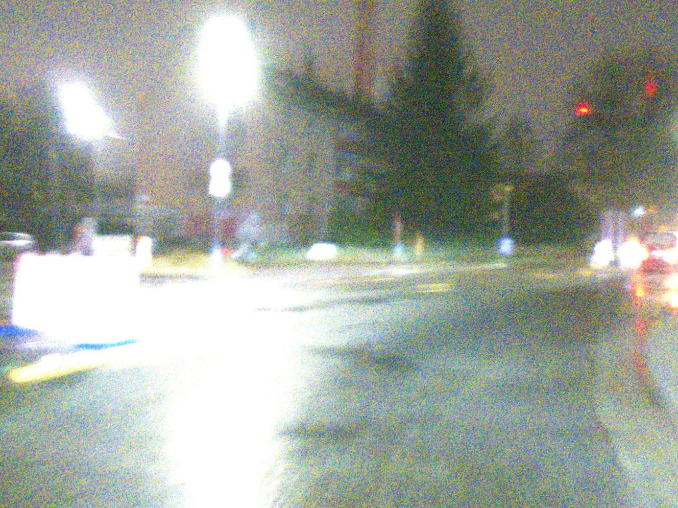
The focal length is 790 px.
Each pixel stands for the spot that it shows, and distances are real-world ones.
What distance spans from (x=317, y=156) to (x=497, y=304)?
120 ft

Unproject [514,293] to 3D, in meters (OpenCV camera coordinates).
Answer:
(4.45, 0.96, 19.94)

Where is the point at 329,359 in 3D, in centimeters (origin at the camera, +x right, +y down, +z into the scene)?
(-10, 118, 926)

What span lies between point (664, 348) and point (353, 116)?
4666cm

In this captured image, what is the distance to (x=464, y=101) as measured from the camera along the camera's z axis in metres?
50.8

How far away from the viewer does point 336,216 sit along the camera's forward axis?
48.6m

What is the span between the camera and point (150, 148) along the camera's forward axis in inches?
1979

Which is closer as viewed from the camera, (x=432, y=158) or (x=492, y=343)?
(x=492, y=343)

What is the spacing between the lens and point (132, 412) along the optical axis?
6.40m

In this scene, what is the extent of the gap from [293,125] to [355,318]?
121 ft

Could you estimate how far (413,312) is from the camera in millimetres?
14454

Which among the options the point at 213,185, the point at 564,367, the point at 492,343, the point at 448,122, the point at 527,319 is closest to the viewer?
the point at 564,367

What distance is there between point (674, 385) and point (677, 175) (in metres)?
30.4

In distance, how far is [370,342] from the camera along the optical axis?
10614 millimetres

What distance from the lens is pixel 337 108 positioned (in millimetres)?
53558

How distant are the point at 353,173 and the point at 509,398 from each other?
166 ft

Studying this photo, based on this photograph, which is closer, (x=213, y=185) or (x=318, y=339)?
(x=318, y=339)

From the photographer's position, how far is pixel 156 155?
49.8 m

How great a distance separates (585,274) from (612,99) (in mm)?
22719

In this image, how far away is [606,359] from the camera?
9.75 meters

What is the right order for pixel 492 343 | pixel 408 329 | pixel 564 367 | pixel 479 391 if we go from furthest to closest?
pixel 408 329, pixel 492 343, pixel 564 367, pixel 479 391

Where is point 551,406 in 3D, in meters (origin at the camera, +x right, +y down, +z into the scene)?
(1.90, 1.30, 7.01)

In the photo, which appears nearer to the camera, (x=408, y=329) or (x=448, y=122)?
(x=408, y=329)
